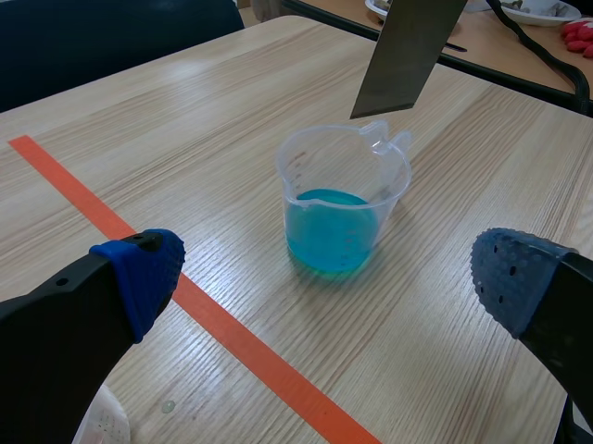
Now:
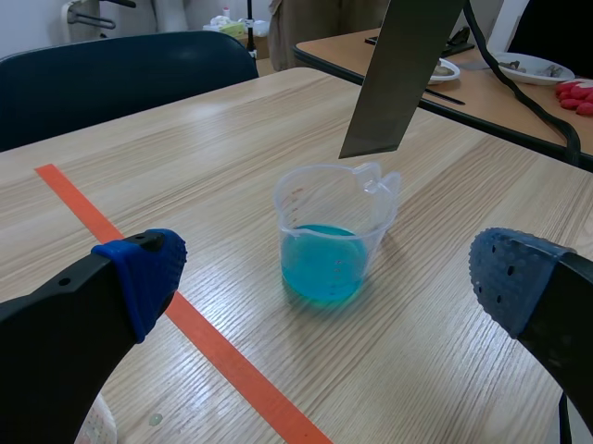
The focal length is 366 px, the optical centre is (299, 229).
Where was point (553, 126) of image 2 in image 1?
[560, 71]
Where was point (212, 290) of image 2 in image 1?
[215, 266]
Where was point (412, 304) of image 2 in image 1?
[425, 270]
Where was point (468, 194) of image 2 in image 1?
[475, 150]
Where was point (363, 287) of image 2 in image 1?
[373, 254]
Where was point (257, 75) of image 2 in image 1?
[242, 26]
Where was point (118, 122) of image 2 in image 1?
[94, 85]
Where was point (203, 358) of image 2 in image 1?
[212, 339]
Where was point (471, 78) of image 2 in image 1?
[471, 21]
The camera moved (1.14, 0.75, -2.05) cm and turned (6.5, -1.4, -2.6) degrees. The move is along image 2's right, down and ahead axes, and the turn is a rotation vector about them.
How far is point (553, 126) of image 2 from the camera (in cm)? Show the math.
In image 1: (560, 71)
Lens distortion: small
Without the rotation = (560, 71) rotated by (-6.5, 1.4, 2.6) degrees = (569, 128)
Shift in x = 569 - 553 = 16 px
Pixels from centre = 569 - 299 = 270 px
Depth = (focal length * move right - pixels from centre * move ahead) / shift = (366 * 1.14 - 270 * (-2.05)) / 16 = (417.24 - (-553.5)) / 16 = 970.74 / 16 = 60.7 cm
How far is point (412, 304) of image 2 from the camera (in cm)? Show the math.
In image 1: (425, 270)
Lens distortion: small
Without the rotation = (425, 270) rotated by (-6.5, 1.4, 2.6) degrees = (435, 319)
Shift in x = 435 - 412 = 23 px
Pixels from centre = 435 - 299 = 136 px
Depth = (focal length * move right - pixels from centre * move ahead) / shift = (366 * 1.14 - 136 * (-2.05)) / 23 = (417.24 - (-278.8)) / 23 = 696.04 / 23 = 30.3 cm
